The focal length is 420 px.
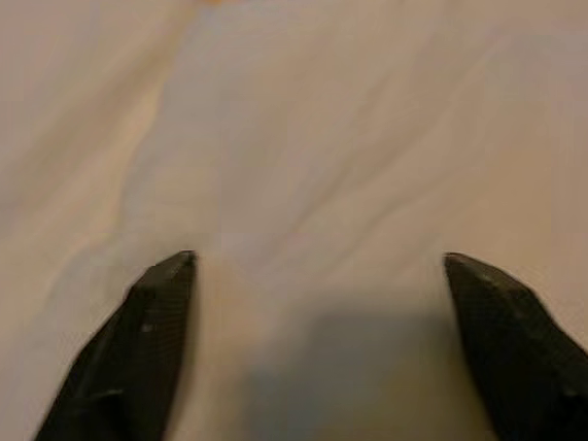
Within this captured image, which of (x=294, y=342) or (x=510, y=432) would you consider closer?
(x=510, y=432)

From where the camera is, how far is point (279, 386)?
0.096 m

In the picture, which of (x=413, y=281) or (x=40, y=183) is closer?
(x=413, y=281)

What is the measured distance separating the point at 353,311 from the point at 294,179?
4.4 centimetres

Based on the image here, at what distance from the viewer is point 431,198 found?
0.402 ft

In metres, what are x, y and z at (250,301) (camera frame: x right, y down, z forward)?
(-0.011, 0.020, 0.106)

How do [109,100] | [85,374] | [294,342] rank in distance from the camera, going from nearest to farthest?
1. [85,374]
2. [294,342]
3. [109,100]

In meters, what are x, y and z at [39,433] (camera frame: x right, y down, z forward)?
(-0.037, 0.031, 0.062)

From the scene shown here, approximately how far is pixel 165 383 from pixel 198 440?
1.8cm

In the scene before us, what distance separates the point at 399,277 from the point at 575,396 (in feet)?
0.157

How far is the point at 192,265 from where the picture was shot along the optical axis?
103 millimetres

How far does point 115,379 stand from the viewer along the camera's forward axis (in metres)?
0.067

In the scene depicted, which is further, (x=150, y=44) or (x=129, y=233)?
(x=150, y=44)

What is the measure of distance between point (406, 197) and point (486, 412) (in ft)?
0.196

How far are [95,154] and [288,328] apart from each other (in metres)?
0.102

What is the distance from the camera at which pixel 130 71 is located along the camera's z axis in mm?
174

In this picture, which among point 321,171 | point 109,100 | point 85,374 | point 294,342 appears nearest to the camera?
point 85,374

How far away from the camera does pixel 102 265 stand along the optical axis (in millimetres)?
128

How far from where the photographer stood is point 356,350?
100mm

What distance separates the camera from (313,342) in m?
0.101

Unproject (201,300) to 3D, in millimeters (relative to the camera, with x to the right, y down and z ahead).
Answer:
(-23, 20, 106)

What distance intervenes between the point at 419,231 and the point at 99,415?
9.0cm

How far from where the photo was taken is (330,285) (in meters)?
0.107
